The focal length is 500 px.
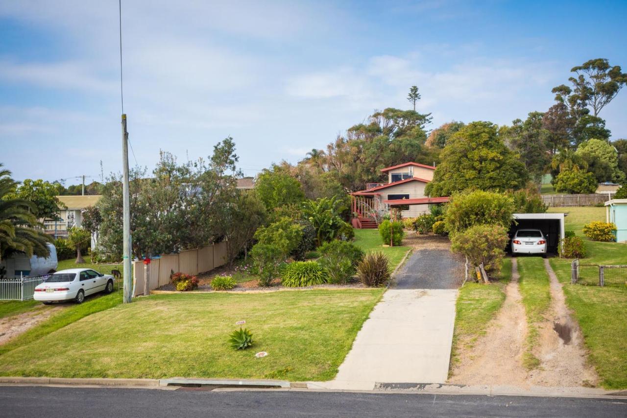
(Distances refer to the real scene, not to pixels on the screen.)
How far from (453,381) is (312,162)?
52260 millimetres

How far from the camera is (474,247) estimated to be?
681 inches

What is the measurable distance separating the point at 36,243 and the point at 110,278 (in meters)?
5.07

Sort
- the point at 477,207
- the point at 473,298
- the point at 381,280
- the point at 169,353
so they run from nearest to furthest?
the point at 169,353 → the point at 473,298 → the point at 381,280 → the point at 477,207

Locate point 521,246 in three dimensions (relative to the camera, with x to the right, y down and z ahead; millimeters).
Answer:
(9681, 1756, 23234)

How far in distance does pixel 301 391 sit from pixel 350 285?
9.69m

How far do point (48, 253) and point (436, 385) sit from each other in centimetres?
2280

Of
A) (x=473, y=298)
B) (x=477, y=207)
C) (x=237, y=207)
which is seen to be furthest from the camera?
(x=237, y=207)

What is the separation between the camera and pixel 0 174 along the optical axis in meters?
24.3

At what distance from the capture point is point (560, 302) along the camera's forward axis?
13977 mm

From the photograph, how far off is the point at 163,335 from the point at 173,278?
330 inches

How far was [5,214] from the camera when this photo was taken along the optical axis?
2431cm

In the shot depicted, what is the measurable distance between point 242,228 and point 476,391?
19194 millimetres

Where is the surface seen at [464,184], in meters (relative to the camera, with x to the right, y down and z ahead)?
(9.47, -1.57, 31.39)

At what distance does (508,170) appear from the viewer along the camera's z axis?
31.0 meters

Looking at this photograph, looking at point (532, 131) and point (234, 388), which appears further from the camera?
point (532, 131)

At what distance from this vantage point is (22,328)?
665 inches

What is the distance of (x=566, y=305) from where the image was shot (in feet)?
44.7

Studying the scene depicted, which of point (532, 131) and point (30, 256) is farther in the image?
point (532, 131)

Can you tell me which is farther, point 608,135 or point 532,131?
point 608,135

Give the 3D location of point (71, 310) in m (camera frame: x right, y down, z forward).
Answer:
(-9.22, 3.88, 19.00)

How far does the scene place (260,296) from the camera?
1817 centimetres

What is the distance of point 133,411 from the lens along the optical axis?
8648mm
